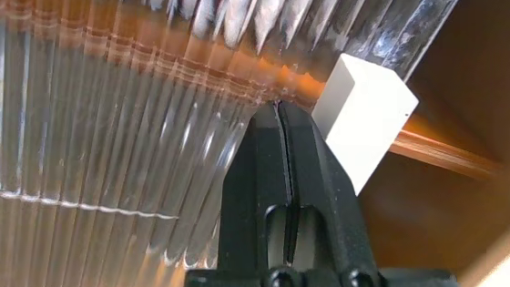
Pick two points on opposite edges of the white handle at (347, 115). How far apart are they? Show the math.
Real span ~ 2.4 cm
Opposite edges: (319, 97), (391, 144)
Span in pixels = sqrt((391 - 319)**2 + (144 - 97)**2) = 86 px
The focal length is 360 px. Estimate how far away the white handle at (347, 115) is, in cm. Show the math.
Distance from the camera = focal length * real span / span in pixels = 360 * 2.4 / 86 = 10.0 cm
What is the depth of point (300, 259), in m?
0.07
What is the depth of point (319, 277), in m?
0.06
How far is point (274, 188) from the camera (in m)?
0.07
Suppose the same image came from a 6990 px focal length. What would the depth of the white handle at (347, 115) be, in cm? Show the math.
Distance from the camera = focal length * real span / span in pixels = 6990 * 2.4 / 86 = 195.1 cm
